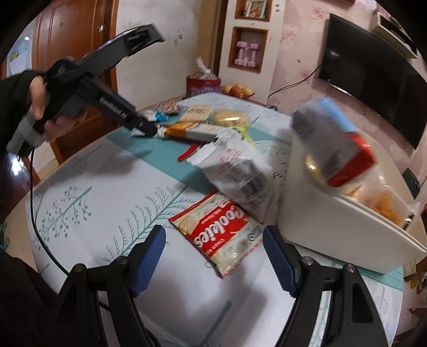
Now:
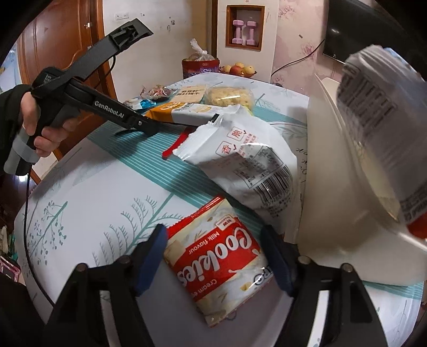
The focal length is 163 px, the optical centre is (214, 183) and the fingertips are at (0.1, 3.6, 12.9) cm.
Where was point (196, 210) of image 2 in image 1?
[204, 197]
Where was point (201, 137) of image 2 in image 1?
[206, 152]
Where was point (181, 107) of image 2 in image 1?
[193, 126]
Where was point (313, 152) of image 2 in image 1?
[291, 165]
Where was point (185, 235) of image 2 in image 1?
[196, 212]
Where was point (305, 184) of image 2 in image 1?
[284, 187]
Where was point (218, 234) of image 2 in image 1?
[220, 210]
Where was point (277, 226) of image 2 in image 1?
[258, 215]
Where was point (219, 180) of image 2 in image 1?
[216, 183]
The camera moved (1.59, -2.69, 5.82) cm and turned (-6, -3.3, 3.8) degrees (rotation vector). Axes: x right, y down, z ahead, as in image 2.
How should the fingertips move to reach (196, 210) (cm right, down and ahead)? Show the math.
Same point in image 1: (204, 197)
Lens distortion: small
Corrected for the turn = (204, 197) rotated by (6, 3.3, -3.8) degrees = (214, 180)
Disparity in y = 180 - 210 = -30 px
Pixels from centre = 180 - 183 = -3 px
Depth = (focal length × move down - pixels from centre × move ahead) / disparity = (163 × (-2.69) - (-3) × 5.82) / (-30) = (-438.47 - (-17.46)) / (-30) = -421.01 / (-30) = 14.0 cm
Right of the camera = (x - centre x) × depth / focal length = (196 - 214) × 14.0 / 163 = -1.5 cm
Down from the camera = (y - centre y) × depth / focal length = (210 - 183) × 14.0 / 163 = 2.3 cm
From the fingertips = (right, down, depth) - fingertips = (-1.5, 2.3, 14.0) - (0.1, 3.6, 12.9) = (-1.6, -1.3, 1.1) cm
Would closing now pinch that exact spot? maybe
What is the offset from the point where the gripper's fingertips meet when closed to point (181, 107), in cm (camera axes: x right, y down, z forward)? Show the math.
Same point in image 1: (193, 126)
Lens distortion: too large to triangulate
Depth ≈ 18.8 cm
Right of the camera ≈ -4.1 cm
Down from the camera ≈ -9.7 cm
From the fingertips = (right, down, depth) - fingertips = (-4.1, -9.7, 18.8) - (0.1, 3.6, 12.9) = (-4.2, -13.3, 5.9) cm
Would closing now pinch that exact spot? no
